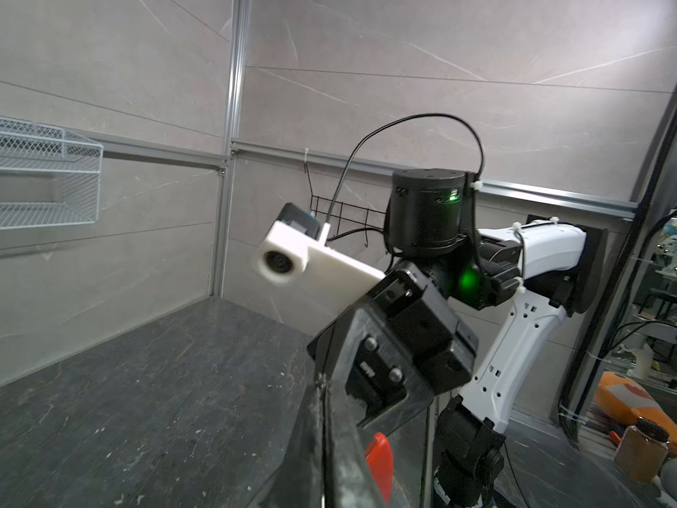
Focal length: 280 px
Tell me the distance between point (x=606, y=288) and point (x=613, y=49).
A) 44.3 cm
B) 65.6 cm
A)
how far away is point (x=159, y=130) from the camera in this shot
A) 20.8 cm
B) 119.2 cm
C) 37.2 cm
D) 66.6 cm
D)
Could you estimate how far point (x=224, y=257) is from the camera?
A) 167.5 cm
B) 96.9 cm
B)
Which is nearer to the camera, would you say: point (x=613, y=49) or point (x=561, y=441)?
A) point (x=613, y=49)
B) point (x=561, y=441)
A)
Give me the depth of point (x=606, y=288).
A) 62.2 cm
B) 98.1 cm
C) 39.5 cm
A)
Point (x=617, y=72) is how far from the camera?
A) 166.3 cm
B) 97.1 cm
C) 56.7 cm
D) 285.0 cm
C)
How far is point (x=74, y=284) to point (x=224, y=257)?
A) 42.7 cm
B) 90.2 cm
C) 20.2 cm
A)
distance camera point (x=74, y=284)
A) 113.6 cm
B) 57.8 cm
B)
